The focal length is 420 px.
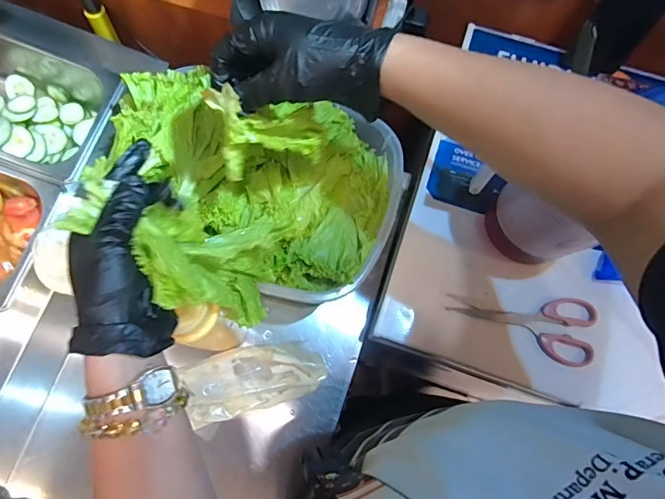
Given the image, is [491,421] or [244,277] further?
[244,277]

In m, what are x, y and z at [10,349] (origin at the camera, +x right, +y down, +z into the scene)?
(-0.397, 0.123, 0.498)

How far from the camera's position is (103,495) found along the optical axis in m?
0.276

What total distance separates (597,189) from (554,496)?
183 mm

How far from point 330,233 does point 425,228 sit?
18.4 centimetres

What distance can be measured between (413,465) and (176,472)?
0.547ft

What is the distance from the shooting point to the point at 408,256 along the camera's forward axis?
1.944ft

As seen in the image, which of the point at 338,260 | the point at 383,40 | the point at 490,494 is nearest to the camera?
the point at 490,494

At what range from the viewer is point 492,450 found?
0.246 meters

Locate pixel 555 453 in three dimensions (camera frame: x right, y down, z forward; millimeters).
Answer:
(116, 107, 230)

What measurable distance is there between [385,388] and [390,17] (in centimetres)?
99.4

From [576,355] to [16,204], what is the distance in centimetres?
76.7

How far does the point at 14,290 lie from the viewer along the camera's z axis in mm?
502

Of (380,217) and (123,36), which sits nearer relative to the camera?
(380,217)

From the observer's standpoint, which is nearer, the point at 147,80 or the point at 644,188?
the point at 644,188

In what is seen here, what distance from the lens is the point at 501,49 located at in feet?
2.295

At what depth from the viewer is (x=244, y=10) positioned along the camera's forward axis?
16.31 inches

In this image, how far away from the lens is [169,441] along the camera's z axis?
0.296m

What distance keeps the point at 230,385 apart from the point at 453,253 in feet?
1.145

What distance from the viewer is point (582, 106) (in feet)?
0.902

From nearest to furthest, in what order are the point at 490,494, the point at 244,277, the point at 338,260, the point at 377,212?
the point at 490,494 → the point at 244,277 → the point at 338,260 → the point at 377,212

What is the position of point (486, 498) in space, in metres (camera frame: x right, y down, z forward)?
(0.077, 0.125, 0.218)

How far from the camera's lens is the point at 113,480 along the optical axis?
0.277 m
